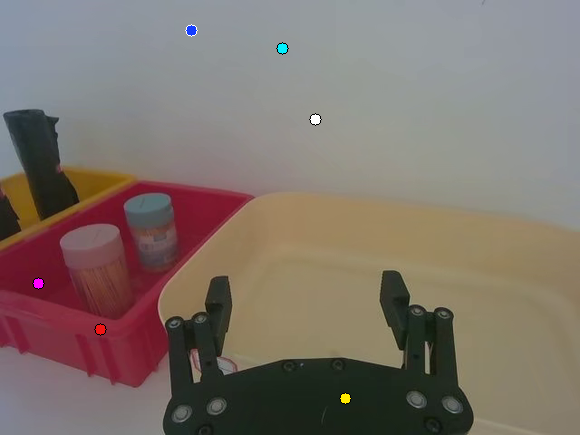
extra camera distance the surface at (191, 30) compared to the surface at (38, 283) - 6.0 cm.
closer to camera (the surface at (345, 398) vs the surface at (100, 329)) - The surface at (345, 398).
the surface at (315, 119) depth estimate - 40.8 cm.
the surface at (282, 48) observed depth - 38.6 cm.
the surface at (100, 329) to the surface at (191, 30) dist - 33.9 cm.
